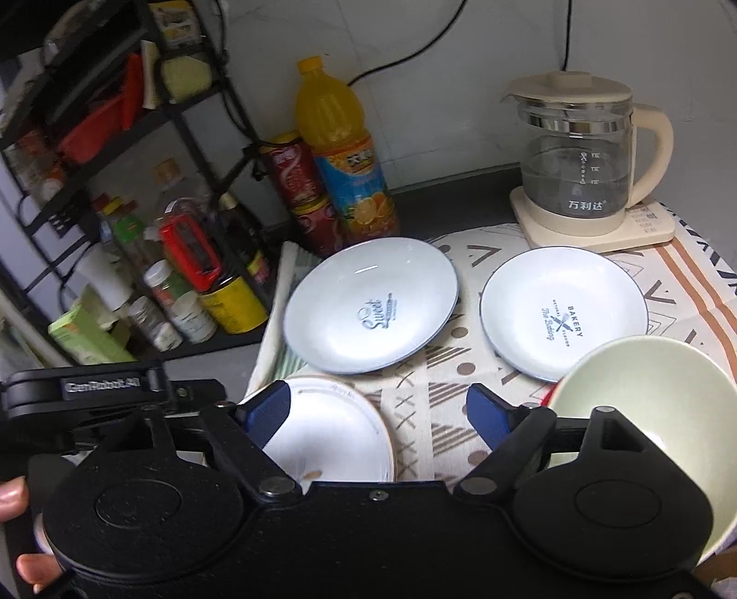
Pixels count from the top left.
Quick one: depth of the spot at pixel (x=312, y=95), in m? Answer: 0.34 meters
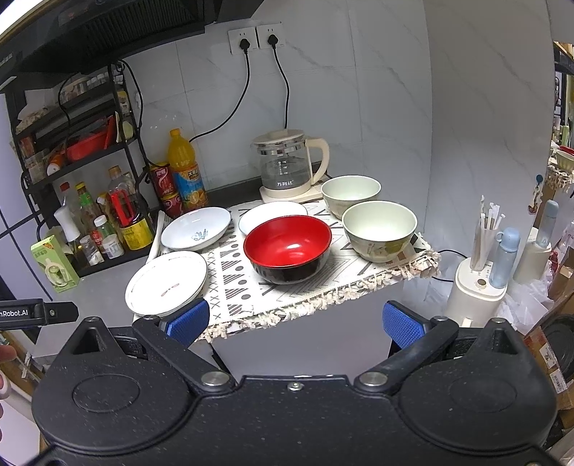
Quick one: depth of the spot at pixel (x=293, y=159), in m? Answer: 0.69 meters
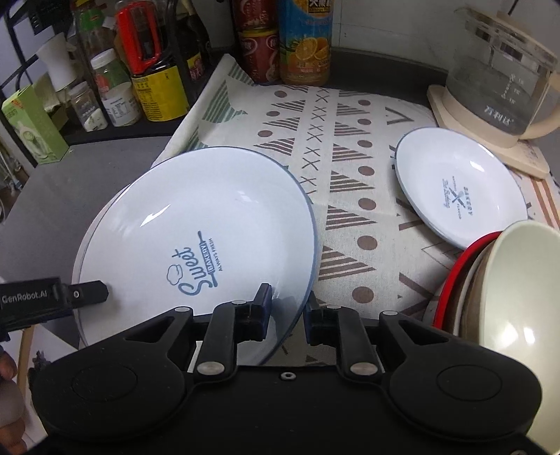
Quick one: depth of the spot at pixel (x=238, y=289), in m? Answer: 0.17 meters
